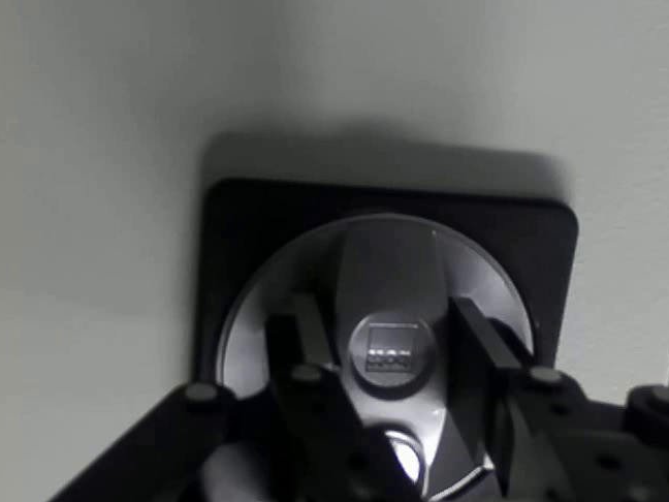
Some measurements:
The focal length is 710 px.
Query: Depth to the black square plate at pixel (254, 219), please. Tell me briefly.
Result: 6.5 inches.
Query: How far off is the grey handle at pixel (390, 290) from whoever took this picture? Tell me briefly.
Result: About 6.4 inches from the camera.
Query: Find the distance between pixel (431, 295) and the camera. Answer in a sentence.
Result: Pixel (431, 295) sits about 6.5 inches away.
